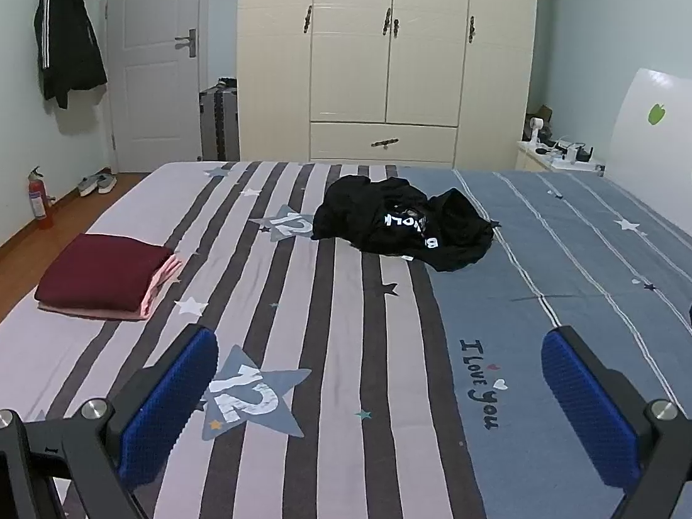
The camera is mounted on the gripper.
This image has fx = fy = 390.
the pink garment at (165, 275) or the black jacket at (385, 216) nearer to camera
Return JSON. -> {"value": "pink garment"}
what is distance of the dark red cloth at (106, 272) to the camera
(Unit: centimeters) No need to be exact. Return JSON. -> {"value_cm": 63}
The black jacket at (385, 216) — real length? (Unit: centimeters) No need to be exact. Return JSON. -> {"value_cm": 43}
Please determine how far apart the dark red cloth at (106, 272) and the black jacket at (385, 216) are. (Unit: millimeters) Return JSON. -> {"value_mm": 638}
